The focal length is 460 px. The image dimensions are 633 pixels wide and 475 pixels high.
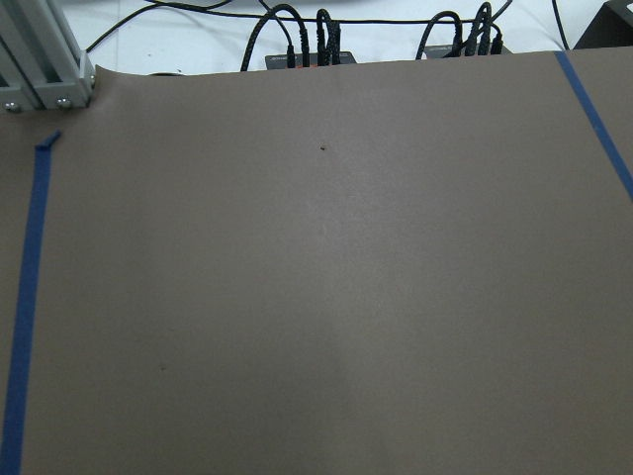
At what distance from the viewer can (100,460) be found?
224mm

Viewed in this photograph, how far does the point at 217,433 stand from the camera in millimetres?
234

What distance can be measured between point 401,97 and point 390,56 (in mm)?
189

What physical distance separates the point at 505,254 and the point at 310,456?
172 mm

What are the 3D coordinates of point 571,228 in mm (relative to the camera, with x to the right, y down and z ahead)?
(170, -5, 307)

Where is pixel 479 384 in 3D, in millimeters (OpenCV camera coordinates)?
(90, 83, 255)

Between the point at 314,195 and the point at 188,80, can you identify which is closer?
the point at 314,195

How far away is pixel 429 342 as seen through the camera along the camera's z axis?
264mm

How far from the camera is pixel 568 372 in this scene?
0.26 meters

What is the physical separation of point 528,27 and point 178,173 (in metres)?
0.48

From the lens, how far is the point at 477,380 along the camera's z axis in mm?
256

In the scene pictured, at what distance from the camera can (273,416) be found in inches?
9.43

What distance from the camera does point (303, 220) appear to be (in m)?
0.30

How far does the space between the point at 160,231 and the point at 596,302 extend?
275mm

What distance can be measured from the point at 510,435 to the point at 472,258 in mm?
104

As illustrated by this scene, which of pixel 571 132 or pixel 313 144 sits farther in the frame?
pixel 571 132

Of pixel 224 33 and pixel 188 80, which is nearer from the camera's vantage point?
pixel 188 80

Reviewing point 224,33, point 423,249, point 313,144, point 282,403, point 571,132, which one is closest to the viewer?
point 282,403

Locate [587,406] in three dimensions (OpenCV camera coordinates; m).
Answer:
(0.150, 0.095, 0.253)

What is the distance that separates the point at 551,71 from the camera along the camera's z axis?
1.234 feet

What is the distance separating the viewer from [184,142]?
12.46 inches

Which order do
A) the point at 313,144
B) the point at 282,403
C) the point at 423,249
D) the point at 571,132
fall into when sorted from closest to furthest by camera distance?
the point at 282,403 → the point at 423,249 → the point at 313,144 → the point at 571,132

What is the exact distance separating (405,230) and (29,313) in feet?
0.75
